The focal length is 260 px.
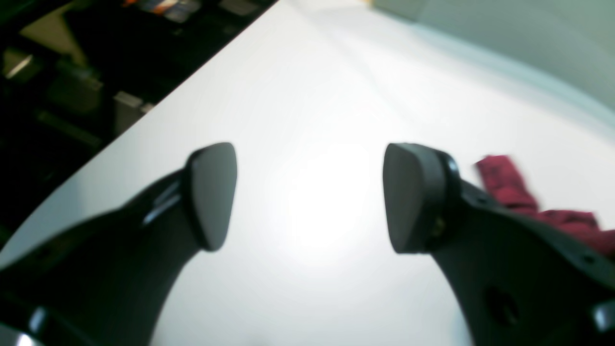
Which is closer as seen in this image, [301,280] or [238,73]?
[301,280]

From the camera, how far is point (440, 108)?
0.41 meters

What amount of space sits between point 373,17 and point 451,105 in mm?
262

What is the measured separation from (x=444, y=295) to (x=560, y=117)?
1.427ft

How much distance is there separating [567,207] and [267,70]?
46.0cm

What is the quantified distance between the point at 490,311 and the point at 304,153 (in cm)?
26.6

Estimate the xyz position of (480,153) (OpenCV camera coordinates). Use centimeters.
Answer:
(24.2, -3.2, 37.4)

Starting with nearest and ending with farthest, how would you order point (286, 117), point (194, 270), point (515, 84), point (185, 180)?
point (185, 180) → point (194, 270) → point (286, 117) → point (515, 84)

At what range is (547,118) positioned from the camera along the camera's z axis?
44.8cm

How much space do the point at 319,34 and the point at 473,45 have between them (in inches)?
12.86

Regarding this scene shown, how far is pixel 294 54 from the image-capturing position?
0.42 m

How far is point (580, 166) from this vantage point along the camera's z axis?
39.9 cm

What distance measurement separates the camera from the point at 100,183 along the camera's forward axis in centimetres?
25.9

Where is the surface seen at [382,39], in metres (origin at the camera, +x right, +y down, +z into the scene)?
(0.132, -0.258, 0.493)

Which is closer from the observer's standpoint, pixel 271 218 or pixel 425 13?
pixel 271 218

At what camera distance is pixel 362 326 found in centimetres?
22.6

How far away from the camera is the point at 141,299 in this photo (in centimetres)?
6.3

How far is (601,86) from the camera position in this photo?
492 millimetres

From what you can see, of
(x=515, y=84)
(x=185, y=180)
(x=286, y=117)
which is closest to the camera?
(x=185, y=180)

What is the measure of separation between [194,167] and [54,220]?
0.26 meters

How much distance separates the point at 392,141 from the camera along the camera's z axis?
355 millimetres

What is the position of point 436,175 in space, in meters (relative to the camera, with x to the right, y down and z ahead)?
(0.035, 0.000, 0.074)
